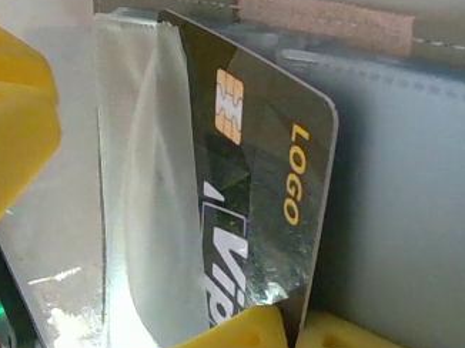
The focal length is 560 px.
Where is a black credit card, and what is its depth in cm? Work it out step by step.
Location: (263, 127)
Edge pixels: (245, 49), (291, 329)
Span in pixels = sqrt((291 - 245)^2 + (329 - 49)^2) = 284 px
Physical span: about 4.3 cm
Distance from the camera = focal length * physical span / span in pixels = 560 * 4.3 / 284 = 8.5 cm
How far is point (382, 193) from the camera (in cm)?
7.5
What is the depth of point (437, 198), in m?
0.070
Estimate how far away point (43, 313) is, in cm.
27.4
